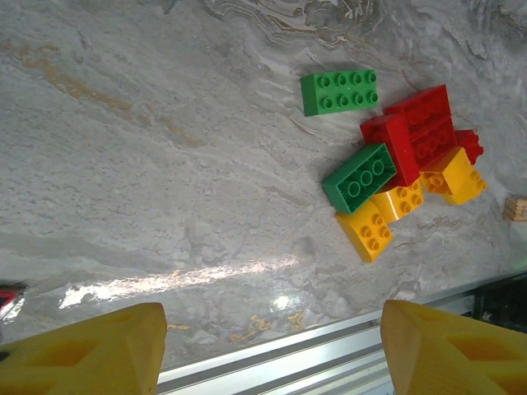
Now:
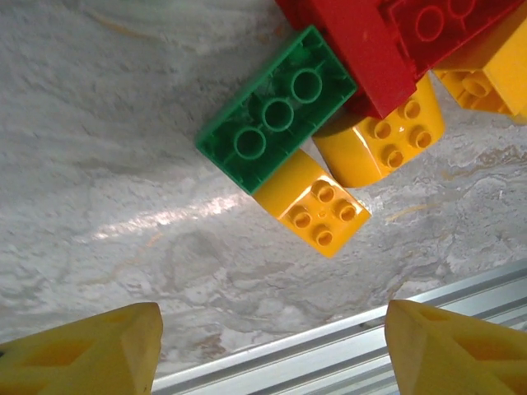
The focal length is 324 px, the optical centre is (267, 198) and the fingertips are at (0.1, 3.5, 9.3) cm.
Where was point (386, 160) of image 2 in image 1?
[403, 208]
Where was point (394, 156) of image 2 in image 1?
[406, 207]
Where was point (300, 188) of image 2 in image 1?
[368, 216]
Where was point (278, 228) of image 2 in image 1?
[344, 243]
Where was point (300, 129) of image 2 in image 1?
[372, 186]
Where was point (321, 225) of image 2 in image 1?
[374, 239]
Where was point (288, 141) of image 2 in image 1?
[367, 191]
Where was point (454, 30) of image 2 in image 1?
[429, 155]
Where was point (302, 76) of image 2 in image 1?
[377, 163]
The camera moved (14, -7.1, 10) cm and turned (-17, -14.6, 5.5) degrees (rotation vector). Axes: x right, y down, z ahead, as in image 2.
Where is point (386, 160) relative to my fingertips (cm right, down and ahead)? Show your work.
Match in image 1: (403, 208)
Lens distortion: small
With the camera's turn undone = (403, 208) rotated by (17, 14.6, -5.5) degrees = (520, 82)
Shift in x = 520 - 386 = 134 px
Pixels from centre = 520 - 267 = 253 px
Depth = (focal length * move right - pixels from centre * move ahead) / shift = (324 * 14 - 253 * 10) / 134 = (4536 - 2530) / 134 = 2006 / 134 = 15.0 cm
Right of the camera = (x - centre x) * depth / focal length = (386 - 267) * 15.0 / 324 = 5.5 cm
Down from the camera = (y - centre y) * depth / focal length = (160 - 198) * 15.0 / 324 = -1.8 cm
From the fingertips = (right, down, depth) - fingertips = (5.5, -1.8, 15.0) - (0.1, 3.5, 9.3) = (5.4, -5.3, 5.7) cm
Would closing now pinch that exact spot? no
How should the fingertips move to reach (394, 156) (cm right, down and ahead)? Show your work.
Match in image 1: (406, 207)
Lens distortion: small
With the camera's turn undone = (406, 207) rotated by (17, 14.6, -5.5) degrees = (524, 80)
Shift in x = 524 - 394 = 130 px
Pixels from centre = 524 - 267 = 257 px
Depth = (focal length * move right - pixels from centre * move ahead) / shift = (324 * 14 - 257 * 10) / 130 = (4536 - 2570) / 130 = 1966 / 130 = 15.1 cm
Right of the camera = (x - centre x) * depth / focal length = (394 - 267) * 15.1 / 324 = 5.9 cm
Down from the camera = (y - centre y) * depth / focal length = (156 - 198) * 15.1 / 324 = -2.0 cm
From the fingertips = (right, down, depth) - fingertips = (5.9, -2.0, 15.1) - (0.1, 3.5, 9.3) = (5.8, -5.5, 5.8) cm
Would closing now pinch that exact spot? no
